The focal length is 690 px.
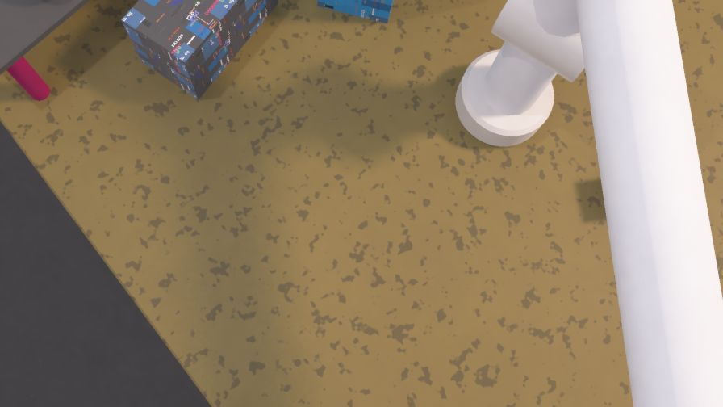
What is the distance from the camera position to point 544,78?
0.548 m

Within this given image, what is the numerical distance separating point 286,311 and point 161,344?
78.6 centimetres

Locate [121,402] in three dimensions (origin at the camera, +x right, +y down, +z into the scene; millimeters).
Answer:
(-438, 363, 1264)

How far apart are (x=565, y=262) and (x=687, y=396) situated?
0.293 meters

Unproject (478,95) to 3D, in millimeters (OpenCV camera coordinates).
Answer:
(105, -97, 622)

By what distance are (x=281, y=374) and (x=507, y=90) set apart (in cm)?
30.3

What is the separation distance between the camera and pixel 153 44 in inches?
22.57

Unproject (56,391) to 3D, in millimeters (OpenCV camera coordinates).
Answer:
(-554, 341, 1261)

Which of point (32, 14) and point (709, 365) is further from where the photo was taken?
point (32, 14)

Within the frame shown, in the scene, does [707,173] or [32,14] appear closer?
[32,14]

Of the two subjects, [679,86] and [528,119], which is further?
[528,119]

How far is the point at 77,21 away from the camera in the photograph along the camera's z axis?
650 millimetres

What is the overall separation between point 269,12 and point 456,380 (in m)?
0.380

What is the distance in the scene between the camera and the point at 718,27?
27.56 inches

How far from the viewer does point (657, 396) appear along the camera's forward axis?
0.342m

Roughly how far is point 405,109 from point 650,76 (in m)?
0.312

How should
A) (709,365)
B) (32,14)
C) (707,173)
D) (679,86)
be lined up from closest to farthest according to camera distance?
(709,365) < (679,86) < (32,14) < (707,173)

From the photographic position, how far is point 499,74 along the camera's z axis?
57.3cm

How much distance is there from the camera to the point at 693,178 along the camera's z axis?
1.164 ft

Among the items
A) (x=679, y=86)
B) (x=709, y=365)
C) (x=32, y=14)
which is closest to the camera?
(x=709, y=365)

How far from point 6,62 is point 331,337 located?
1.131 feet

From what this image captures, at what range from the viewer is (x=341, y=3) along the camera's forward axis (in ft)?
2.159

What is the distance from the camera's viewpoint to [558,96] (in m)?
0.667
